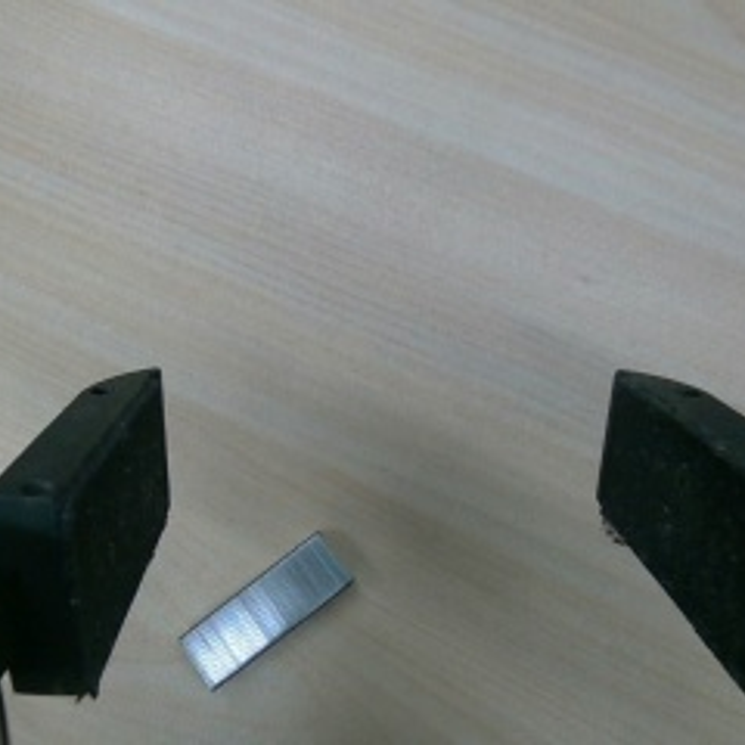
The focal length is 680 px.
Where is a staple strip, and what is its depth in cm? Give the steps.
Position in the image: (268, 631)
Opposite edges: (195, 666), (334, 556)
Apparent size = √((334 - 195)² + (666 - 556)²) = 177 px
Physical size ≈ 3.6 cm
Depth = focal length × physical size / apparent size = 680 × 3.6 / 177 = 13.8 cm
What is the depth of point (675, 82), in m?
0.159
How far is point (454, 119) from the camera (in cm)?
16.1
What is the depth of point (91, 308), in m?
0.159
